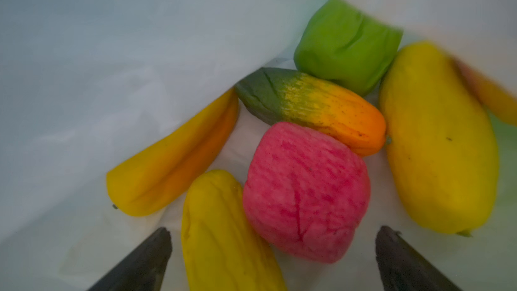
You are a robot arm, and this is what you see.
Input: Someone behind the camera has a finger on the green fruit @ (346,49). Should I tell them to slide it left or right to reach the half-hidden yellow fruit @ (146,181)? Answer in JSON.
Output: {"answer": "left"}
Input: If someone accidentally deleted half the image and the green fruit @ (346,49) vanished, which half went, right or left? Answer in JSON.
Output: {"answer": "right"}
